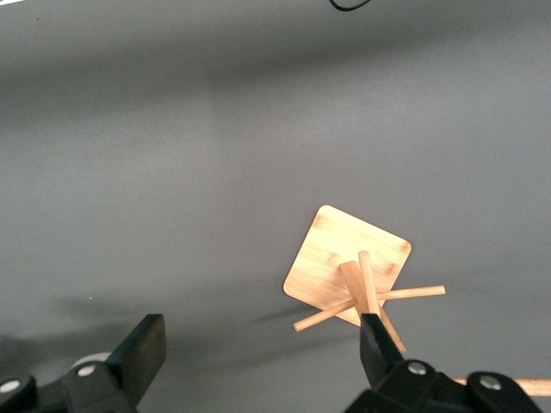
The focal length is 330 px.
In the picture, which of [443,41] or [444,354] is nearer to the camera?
[443,41]

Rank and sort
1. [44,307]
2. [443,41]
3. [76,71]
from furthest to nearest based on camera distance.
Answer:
[44,307], [76,71], [443,41]

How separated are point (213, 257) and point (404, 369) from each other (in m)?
0.48

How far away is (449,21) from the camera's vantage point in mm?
503

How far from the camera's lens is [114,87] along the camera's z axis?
54.0 centimetres

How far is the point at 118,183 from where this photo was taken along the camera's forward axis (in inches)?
21.86

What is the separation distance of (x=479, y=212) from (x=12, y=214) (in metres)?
0.78

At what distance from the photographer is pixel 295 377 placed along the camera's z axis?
22.56 inches

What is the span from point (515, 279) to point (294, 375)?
400 millimetres

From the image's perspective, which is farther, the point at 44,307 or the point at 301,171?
the point at 44,307

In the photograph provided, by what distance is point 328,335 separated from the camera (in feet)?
1.84

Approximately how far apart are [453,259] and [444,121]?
221mm

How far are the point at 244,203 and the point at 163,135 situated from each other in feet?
0.57

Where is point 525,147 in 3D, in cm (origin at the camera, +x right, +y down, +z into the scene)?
(38.6, -9.4, 51.5)

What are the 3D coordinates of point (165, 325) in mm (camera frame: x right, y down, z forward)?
(-195, 205, 575)

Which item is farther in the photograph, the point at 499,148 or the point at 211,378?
the point at 211,378

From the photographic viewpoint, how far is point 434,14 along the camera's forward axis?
503mm

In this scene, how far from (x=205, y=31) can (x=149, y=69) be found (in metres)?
0.11

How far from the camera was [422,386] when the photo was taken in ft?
0.32

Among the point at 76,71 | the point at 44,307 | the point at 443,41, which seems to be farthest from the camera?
the point at 44,307

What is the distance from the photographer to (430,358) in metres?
0.56

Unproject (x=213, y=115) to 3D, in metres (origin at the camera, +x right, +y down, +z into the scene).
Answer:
(-0.104, -0.148, 0.536)

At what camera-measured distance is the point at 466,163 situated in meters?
0.52
